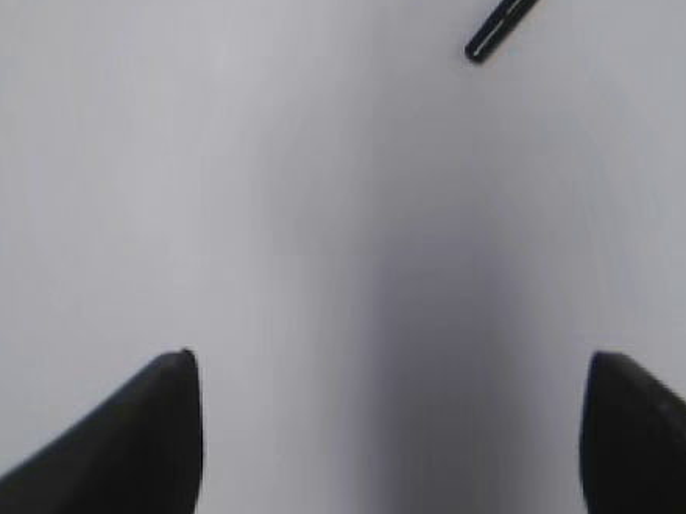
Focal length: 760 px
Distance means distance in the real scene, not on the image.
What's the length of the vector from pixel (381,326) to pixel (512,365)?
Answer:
about 5.2 centimeters
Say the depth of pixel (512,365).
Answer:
about 29.0 centimeters
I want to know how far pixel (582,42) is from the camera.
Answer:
about 26.8 centimeters
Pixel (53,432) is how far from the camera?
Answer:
about 29.5 centimeters
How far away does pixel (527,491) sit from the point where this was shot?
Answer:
about 29.8 centimeters
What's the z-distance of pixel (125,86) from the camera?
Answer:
about 27.2 centimeters
